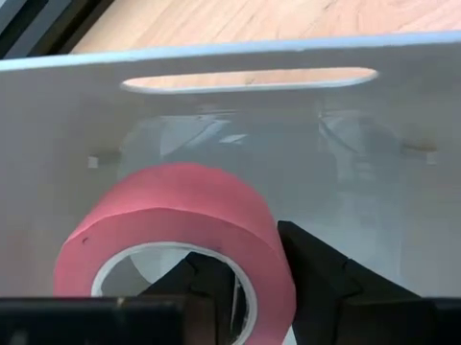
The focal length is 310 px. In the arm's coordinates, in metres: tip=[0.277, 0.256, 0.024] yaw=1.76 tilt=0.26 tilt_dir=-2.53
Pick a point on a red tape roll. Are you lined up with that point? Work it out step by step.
Red tape roll: at (175, 216)
Where the gripper would land: (253, 229)
Error right in the picture ≈ -0.017 m
Error up in the picture ≈ 0.013 m
Picture right, in the arm's axes = (cos(yaw), sin(yaw)) = (cos(1.76), sin(1.76)) = (-0.188, 0.982)
Picture up, in the arm's axes = (-sin(yaw), cos(yaw)) = (-0.982, -0.188)
Move = error right × picture right + error up × picture up = -0.017 × (-0.188, 0.982) + 0.013 × (-0.982, -0.188) = (-0.010, -0.019) m
Goal = tip + move = (0.277, 0.256) + (-0.010, -0.019) = (0.267, 0.237) m
Distance to move = √((-0.010)² + (-0.019)²) = 0.021 m
Lined up (within 0.02 m)? 0.021 ≥ 0.02, so no
